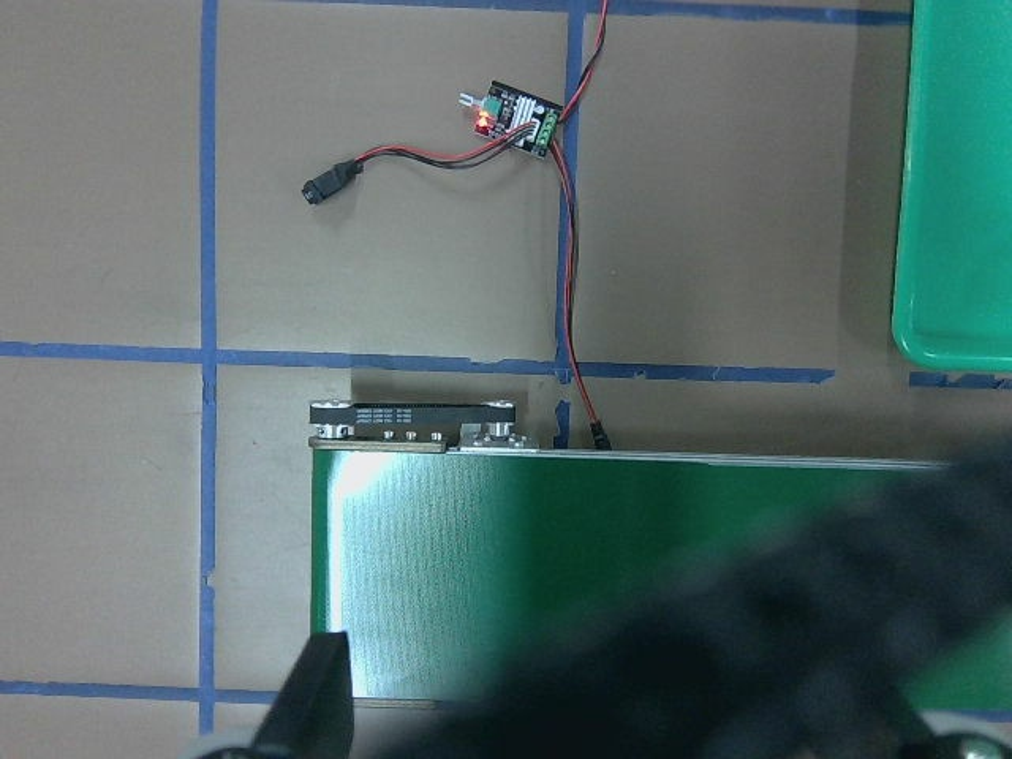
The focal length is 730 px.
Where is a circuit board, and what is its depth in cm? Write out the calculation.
Pixel: (508, 109)
Opposite edges: (481, 105), (553, 132)
Span in the image = √((553 - 481)² + (132 - 105)²) = 77 px
Physical span ≈ 5.1 cm
Depth = focal length × physical span / span in the image = 730 × 5.1 / 77 = 48.4 cm
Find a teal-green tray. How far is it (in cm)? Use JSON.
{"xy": [954, 252], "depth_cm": 49.3}
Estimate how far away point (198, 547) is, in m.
0.507
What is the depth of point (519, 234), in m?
0.492
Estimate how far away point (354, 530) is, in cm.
43.4
